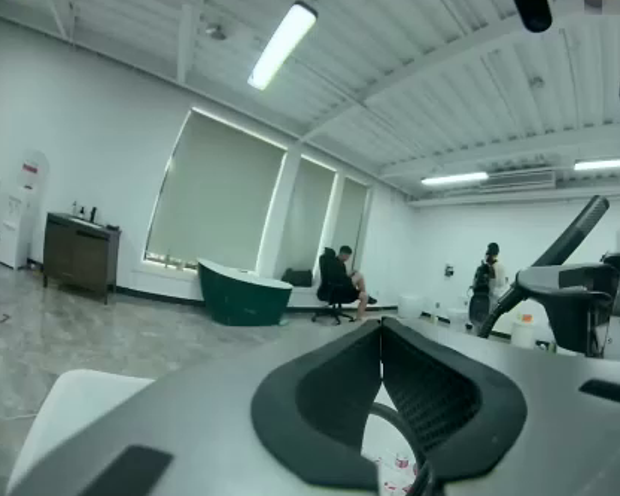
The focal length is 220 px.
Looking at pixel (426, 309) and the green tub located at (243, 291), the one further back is pixel (426, 309).
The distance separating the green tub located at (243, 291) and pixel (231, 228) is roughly 1.1 meters.
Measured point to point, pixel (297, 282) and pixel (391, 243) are 2.2 meters apart.
